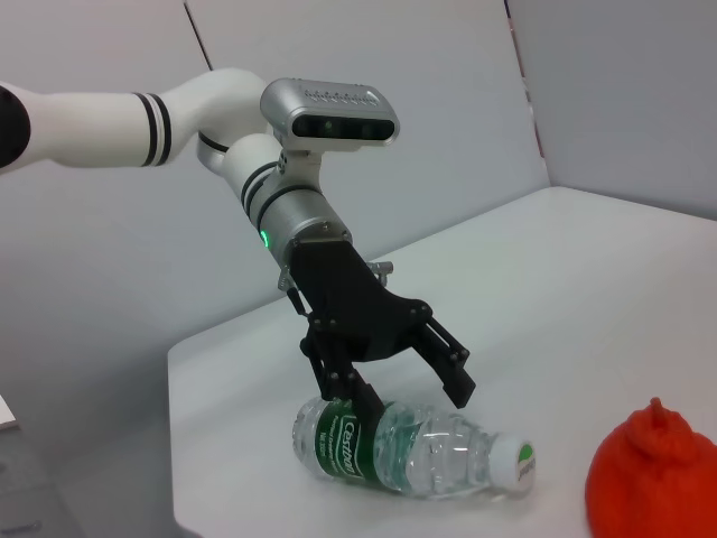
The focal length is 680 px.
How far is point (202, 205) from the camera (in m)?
0.85
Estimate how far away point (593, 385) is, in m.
0.52
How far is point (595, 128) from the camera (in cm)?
84.3
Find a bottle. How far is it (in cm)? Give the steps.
Pixel: (424, 451)
Edges: (409, 494), (419, 406)
Apparent size = √((419 − 409)² + (494 − 406)²) = 89 px
Actual size ≈ 5.8 cm
Distance = focal length × actual size ÷ apparent size = 680 × 5.8 ÷ 89 = 44.3 cm
